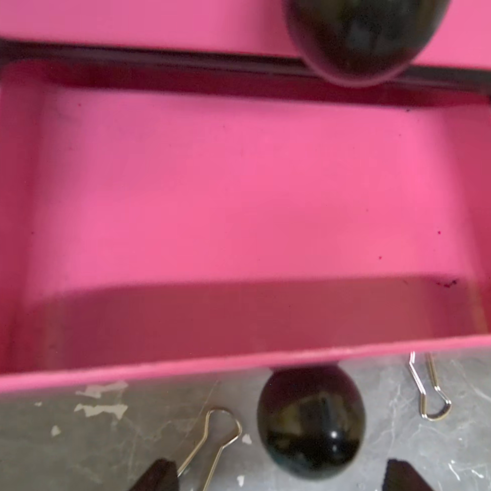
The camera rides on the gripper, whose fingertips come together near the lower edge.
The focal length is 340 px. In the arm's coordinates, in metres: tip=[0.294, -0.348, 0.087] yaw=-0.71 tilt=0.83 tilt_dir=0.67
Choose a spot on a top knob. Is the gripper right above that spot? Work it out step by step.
Top knob: at (358, 36)
Going straight down, the gripper lands at: (275, 479)
Gap right in the image ≈ -0.001 m
Gap up in the image ≈ 0.070 m
Image right, in the arm's axes = (cos(yaw), sin(yaw)) = (cos(-0.71), sin(-0.71)) = (0.758, -0.652)
Image up, in the arm's axes = (-sin(yaw), cos(yaw)) = (0.652, 0.758)
Move = gap right × image right + gap up × image up = -0.001 × (0.758, -0.652) + 0.070 × (0.652, 0.758) = (0.045, 0.054) m
New position = tip + move = (0.294, -0.348) + (0.045, 0.054) = (0.339, -0.294) m
Distance to move = √(0.045² + 0.054²) = 0.070 m
Lined up (within 0.02 m)? 0.070 ≥ 0.02, so no
